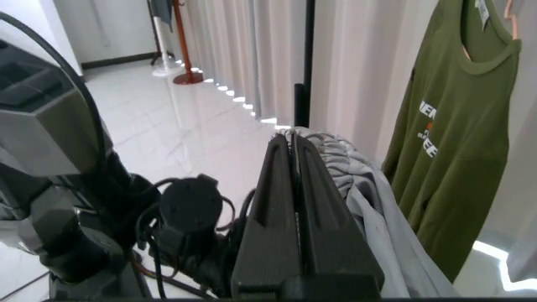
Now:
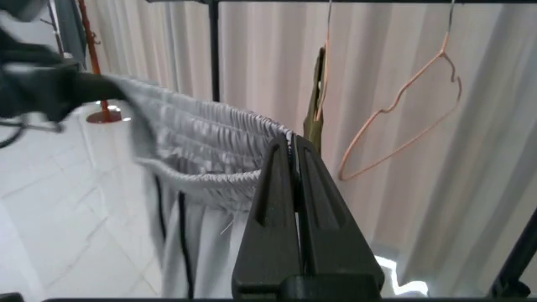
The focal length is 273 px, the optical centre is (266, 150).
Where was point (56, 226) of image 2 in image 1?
[150, 175]
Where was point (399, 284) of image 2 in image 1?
[512, 280]
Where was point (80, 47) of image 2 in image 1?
[167, 10]
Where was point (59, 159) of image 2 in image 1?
[152, 117]
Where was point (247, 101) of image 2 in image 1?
[331, 57]
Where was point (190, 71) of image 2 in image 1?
[271, 27]
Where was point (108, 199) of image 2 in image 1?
[192, 154]
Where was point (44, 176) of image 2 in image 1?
[140, 131]
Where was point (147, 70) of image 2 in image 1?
[227, 28]
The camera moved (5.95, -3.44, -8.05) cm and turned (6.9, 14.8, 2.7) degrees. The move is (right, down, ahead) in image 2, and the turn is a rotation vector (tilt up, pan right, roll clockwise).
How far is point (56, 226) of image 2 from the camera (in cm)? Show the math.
In image 1: (150, 175)
Lens distortion: small
Corrected for the turn = (150, 175) rotated by (-6.9, -14.8, -2.7) degrees = (53, 224)
Parallax in x = 53 - 56 = -3 px, too small to triangulate
Estimated depth: about 146.6 cm
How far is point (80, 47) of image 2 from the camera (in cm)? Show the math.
In image 1: (167, 10)
Lens distortion: small
Corrected for the turn = (167, 10) rotated by (-6.9, -14.8, -2.7) degrees = (79, 40)
Parallax in y = 40 - 47 = -7 px, too small to triangulate
Estimated depth: about 247.0 cm
